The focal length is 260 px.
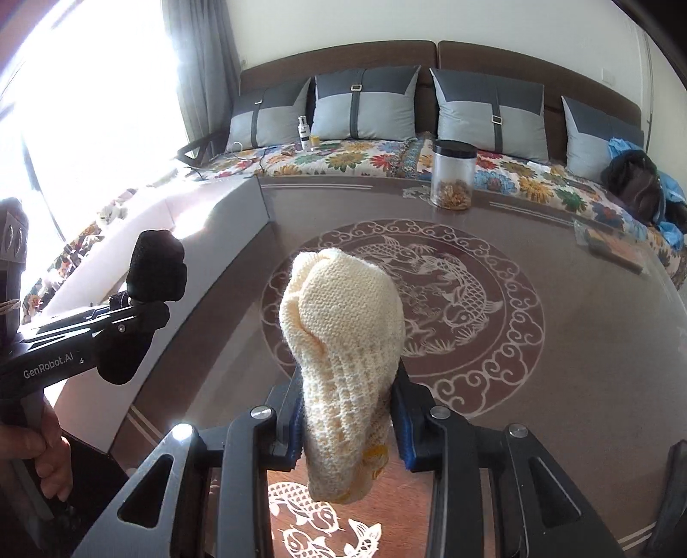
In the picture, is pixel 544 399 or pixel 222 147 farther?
pixel 222 147

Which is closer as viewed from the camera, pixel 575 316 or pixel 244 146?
pixel 575 316

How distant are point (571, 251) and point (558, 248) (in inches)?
1.28

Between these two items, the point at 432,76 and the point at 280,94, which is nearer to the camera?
the point at 432,76

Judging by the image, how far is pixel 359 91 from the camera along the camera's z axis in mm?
1013

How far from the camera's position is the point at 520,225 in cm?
40.4

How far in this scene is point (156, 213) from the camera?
49.3 cm

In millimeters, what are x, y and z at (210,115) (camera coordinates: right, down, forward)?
(-954, -1242, 1340)

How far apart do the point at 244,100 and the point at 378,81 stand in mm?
894

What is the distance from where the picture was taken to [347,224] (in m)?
0.445

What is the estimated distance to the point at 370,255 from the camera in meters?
0.378

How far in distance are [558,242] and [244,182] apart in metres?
0.568

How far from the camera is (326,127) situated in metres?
1.157

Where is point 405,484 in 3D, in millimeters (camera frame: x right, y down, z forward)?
(47, 155, 172)

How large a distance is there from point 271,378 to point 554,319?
346mm

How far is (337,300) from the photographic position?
8.4cm

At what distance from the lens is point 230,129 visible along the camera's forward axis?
1350mm
